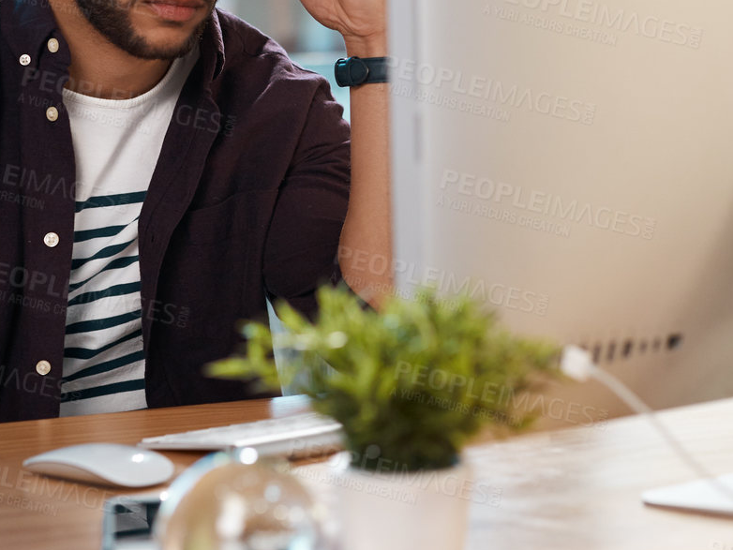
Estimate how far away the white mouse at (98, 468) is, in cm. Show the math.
Edges: (25, 459), (172, 476)
Actual size ≈ 10.5 cm
Apparent size = √((172 − 25)² + (476 − 459)²) = 148 px
Focal length ≈ 1330 px
Depth = focal length × actual size ÷ apparent size = 1330 × 10.5 ÷ 148 = 94.4 cm
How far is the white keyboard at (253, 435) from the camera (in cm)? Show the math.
Edges: (145, 448), (335, 421)
Actual size ≈ 14.7 cm
Apparent size = √((335 − 145)² + (448 − 421)²) = 192 px
Depth = focal length × actual size ÷ apparent size = 1330 × 14.7 ÷ 192 = 101.8 cm
